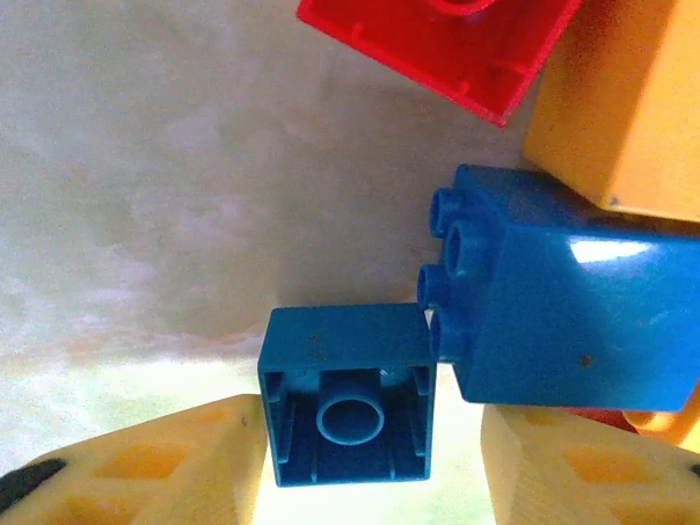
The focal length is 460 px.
Query: Determine the displacement, expressed in the gripper frame, that brings the fingertips to the orange-yellow brick at (646,97). Use cm.
Result: 3.3 cm right; 6.1 cm up; 1.2 cm back
Query: How should the jaws travel relative to themselves to get to the larger blue brick at (578,315)? Use cm.
Result: 3.1 cm right; 3.0 cm up; 1.4 cm back
Query: Which horizontal and vertical shift centers the end effector on the red brick at (449,27)? Use cm.
Result: 1.0 cm right; 6.8 cm up
Query: Estimate the distance between the fingertips and the small blue brick at (347,392). Use cm.
Result: 1.2 cm
